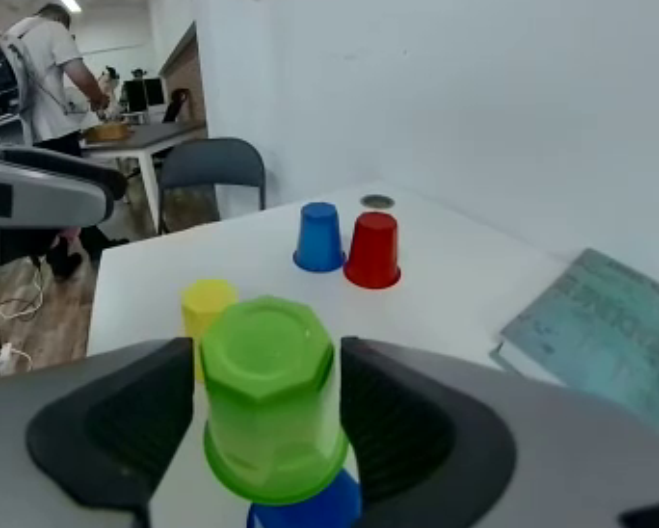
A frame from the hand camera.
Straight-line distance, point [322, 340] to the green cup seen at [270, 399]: 2.7 cm.
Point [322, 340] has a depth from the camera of 10.6 cm.
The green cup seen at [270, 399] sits 9.1 cm from the camera.
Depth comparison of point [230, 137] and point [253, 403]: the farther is point [230, 137].
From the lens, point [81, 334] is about 120.4 cm away.
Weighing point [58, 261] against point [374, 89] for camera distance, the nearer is point [374, 89].
